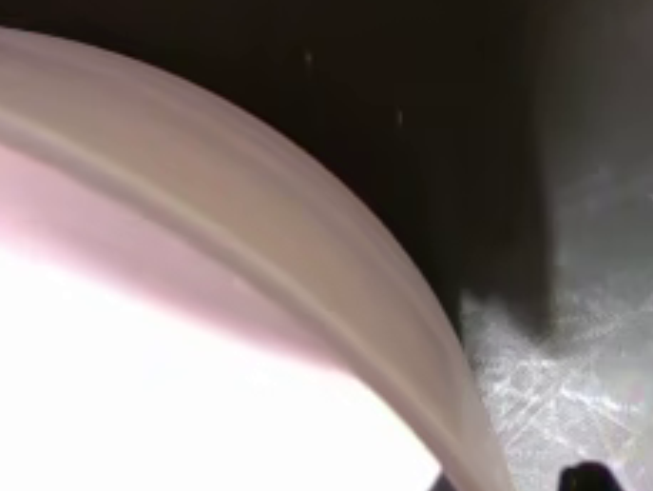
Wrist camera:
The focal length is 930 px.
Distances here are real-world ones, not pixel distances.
Q: How far is it from the spot at pixel (406, 252) over to the spot at pixel (280, 172)?
A: approximately 18 millimeters
Q: how far away is the spot at pixel (486, 27) from the camera in this shot
A: approximately 88 millimeters
Q: The spot at pixel (406, 252) — depth?
A: approximately 100 millimeters
